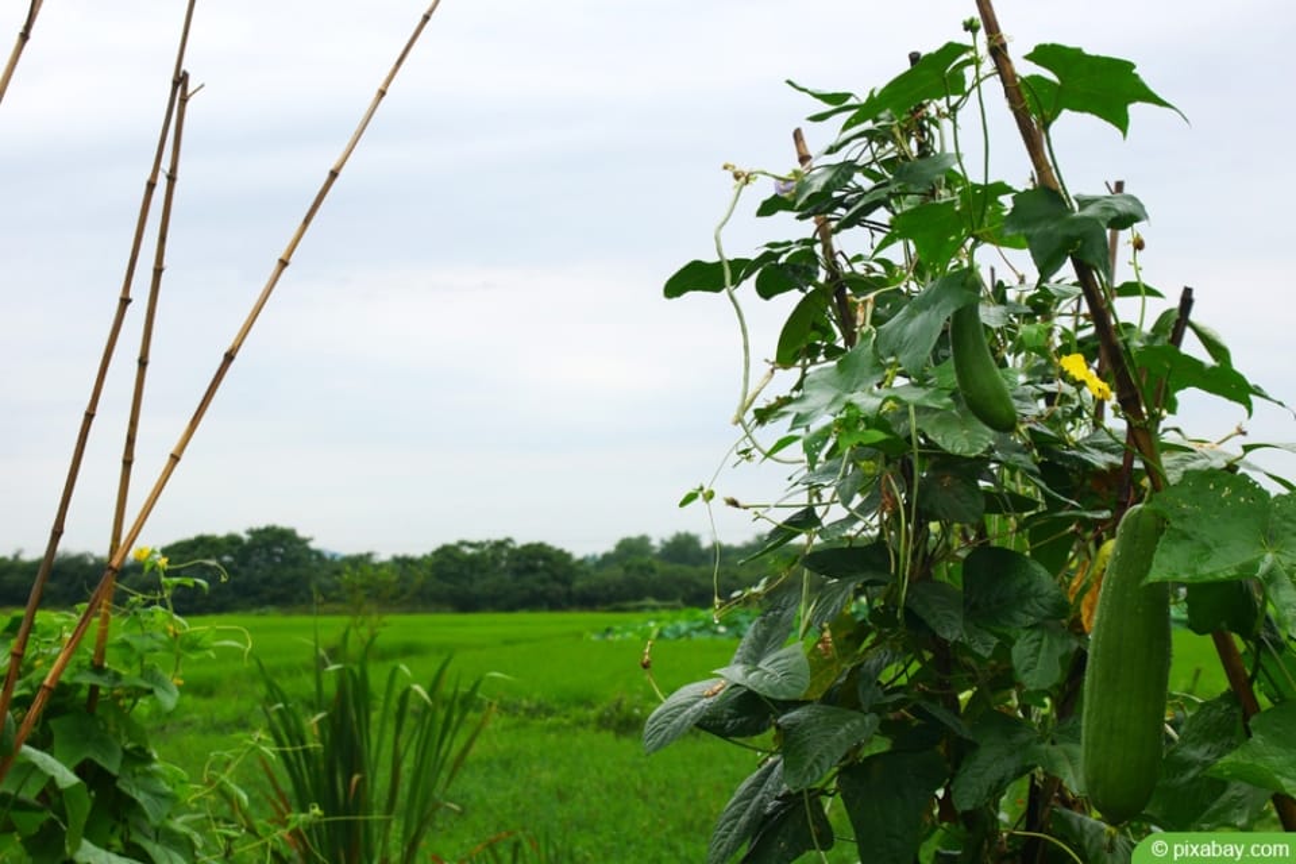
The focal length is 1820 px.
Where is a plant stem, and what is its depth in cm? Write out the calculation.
Position in the image: (828, 255)
Edge pixels: (795, 128), (852, 347)
Size in pixels = √((852 − 795)² + (347 − 128)²) = 226 px
Actual size ≈ 30.3 cm
Distance = focal length × actual size ÷ size in pixels = 1820 × 30.3 ÷ 226 = 244.0 cm
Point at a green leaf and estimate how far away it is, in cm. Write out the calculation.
Position in the image: (1095, 84)
Edge pixels: (1026, 56), (1181, 116)
Size in pixels = √((1181 − 1026)² + (116 − 56)²) = 166 px
Actual size ≈ 17.4 cm
Distance = focal length × actual size ÷ size in pixels = 1820 × 17.4 ÷ 166 = 190.8 cm
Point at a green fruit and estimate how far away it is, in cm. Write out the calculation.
Position in the image: (1126, 675)
Edge pixels: (1115, 821), (1140, 505)
Size in pixels = √((1140 − 1115)² + (821 − 505)²) = 317 px
Actual size ≈ 30.0 cm
Distance = focal length × actual size ÷ size in pixels = 1820 × 30.0 ÷ 317 = 172.2 cm
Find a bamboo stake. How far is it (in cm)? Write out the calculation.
Position in the image: (141, 380)
Edge pixels: (92, 709), (184, 72)
Size in pixels = √((184 − 92)² + (709 − 72)²) = 644 px
Actual size ≈ 75.6 cm
Distance = focal length × actual size ÷ size in pixels = 1820 × 75.6 ÷ 644 = 213.7 cm
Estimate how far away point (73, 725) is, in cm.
272.6
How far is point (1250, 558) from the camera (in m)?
1.72
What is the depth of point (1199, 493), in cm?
175.3
